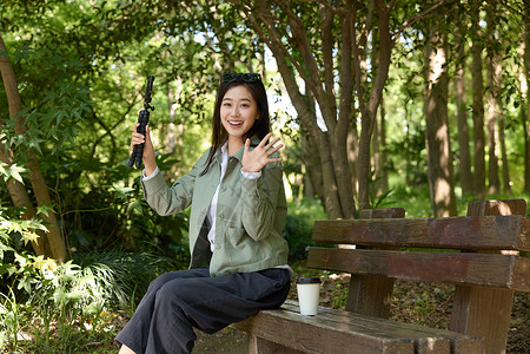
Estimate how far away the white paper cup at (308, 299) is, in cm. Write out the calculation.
Opposite edges: (308, 277), (308, 316)
Real size ≈ 17.5 cm
Size in pixels = 316 − 277 = 39 px
Focal length ≈ 640 px
Distance = focal length × real size ÷ size in pixels = 640 × 17.5 ÷ 39 = 287.2 cm
